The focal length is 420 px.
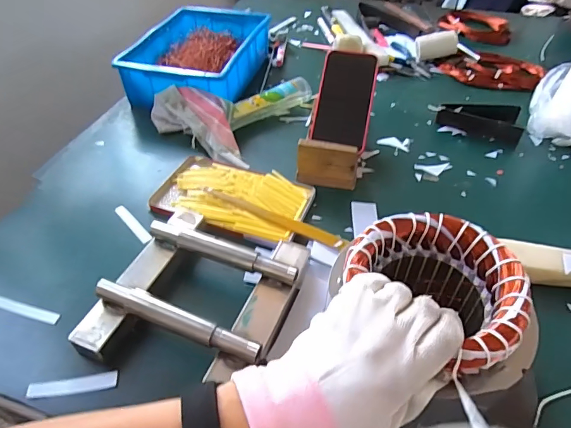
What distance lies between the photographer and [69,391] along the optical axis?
1.257ft

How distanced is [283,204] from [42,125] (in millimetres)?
877

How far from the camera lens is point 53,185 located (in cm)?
60.3

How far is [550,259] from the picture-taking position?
465mm

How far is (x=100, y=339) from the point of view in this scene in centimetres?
39.7

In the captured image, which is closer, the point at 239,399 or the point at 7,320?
the point at 239,399

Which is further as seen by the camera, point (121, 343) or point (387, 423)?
point (121, 343)

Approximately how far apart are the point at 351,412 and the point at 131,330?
25.7cm

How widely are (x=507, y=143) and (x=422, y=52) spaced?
292mm

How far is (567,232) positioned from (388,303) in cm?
48.4

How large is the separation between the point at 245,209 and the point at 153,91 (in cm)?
30.6

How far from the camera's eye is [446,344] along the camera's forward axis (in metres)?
0.257

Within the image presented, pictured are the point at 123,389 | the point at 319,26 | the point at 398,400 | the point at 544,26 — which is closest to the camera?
the point at 398,400

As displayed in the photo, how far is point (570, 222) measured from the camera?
2.012ft

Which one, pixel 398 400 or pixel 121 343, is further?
pixel 121 343

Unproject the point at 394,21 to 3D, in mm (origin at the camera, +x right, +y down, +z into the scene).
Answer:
(244, -430, 940)

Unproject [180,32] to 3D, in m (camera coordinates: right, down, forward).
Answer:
(-0.213, -0.368, 0.840)

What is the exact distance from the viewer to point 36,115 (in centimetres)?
108.3

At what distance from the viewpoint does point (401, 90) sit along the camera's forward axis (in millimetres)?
786

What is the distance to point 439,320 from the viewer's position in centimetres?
26.9

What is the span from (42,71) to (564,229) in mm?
1220

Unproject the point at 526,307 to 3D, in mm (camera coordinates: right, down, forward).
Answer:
(162, 63, 291)

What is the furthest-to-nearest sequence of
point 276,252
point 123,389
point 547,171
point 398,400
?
point 547,171 > point 276,252 > point 123,389 > point 398,400
